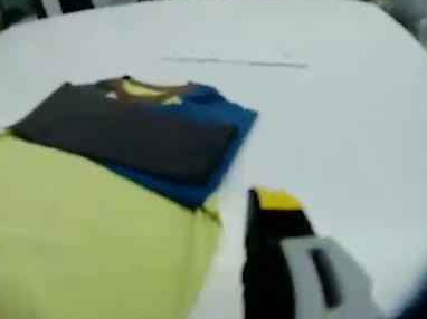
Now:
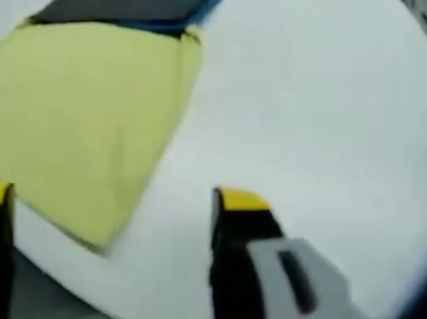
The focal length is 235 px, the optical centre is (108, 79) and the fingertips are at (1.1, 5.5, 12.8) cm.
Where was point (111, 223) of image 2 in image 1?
out of view
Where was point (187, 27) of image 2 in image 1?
[205, 198]
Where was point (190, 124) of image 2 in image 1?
out of view
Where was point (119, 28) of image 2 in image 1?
[116, 176]
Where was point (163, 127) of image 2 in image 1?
out of view
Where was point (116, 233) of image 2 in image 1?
out of view
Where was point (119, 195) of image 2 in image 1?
out of view
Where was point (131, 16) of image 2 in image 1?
[134, 160]
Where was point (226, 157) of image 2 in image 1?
out of view
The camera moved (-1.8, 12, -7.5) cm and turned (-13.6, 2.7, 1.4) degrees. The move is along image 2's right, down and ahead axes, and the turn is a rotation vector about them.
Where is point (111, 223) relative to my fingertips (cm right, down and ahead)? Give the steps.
Same point in image 1: out of view, so can't triangulate
Estimated depth ≈ 13.9 cm
Right of the camera ≈ 0.2 cm
Down from the camera ≈ 9.8 cm
From the fingertips = (right, down, depth) - fingertips = (0.2, 9.8, 13.9) - (1.1, 5.5, 12.8) = (-0.9, 4.3, 1.1) cm
Between the fingers? no
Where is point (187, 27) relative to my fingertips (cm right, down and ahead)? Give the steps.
Same point in image 1: (205, 198)
Lens distortion: too large to triangulate
Estimated depth ≈ 26.9 cm
Right of the camera ≈ 9.5 cm
Down from the camera ≈ -6.4 cm
From the fingertips = (right, down, depth) - fingertips = (9.5, -6.4, 26.9) - (1.1, 5.5, 12.8) = (8.4, -11.9, 14.1) cm
Between the fingers? no
